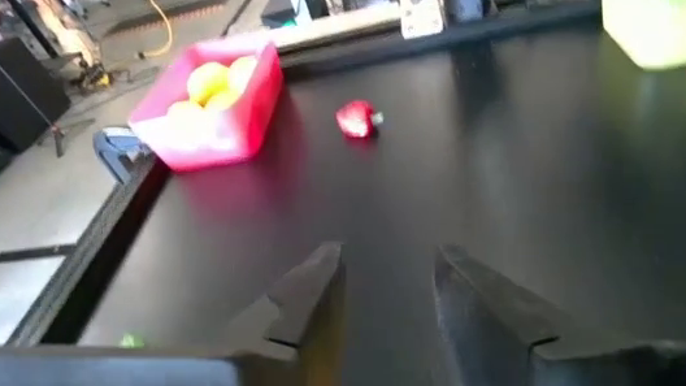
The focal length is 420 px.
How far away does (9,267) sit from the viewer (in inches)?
75.02

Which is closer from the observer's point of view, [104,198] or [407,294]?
[407,294]

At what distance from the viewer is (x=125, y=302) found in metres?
0.346

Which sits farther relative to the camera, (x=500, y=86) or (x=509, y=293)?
(x=500, y=86)

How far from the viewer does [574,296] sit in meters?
0.243

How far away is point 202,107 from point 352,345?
344 mm

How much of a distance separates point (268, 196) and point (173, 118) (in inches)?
4.82

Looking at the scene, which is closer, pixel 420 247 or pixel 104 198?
pixel 420 247

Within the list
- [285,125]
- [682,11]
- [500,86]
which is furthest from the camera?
[285,125]

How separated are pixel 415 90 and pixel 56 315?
0.386 m

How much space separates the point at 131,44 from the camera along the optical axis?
3789 mm

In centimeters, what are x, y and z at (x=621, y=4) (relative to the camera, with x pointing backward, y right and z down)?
(-38.3, 26.2, -17.7)

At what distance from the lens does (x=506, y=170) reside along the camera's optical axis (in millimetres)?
331

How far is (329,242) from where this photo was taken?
32.9 cm

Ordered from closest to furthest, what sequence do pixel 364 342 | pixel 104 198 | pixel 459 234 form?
pixel 364 342 → pixel 459 234 → pixel 104 198

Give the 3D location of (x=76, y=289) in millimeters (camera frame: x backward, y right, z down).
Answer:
(-353, -221, 80)

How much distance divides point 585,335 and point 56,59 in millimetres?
4436

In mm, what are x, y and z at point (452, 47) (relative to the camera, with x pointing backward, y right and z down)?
(-501, 132, -175)

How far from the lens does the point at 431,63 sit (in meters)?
0.485

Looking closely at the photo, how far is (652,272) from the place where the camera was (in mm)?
239

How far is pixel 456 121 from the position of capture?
393mm

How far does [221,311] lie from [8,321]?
184.7 centimetres

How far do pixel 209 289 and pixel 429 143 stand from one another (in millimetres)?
224
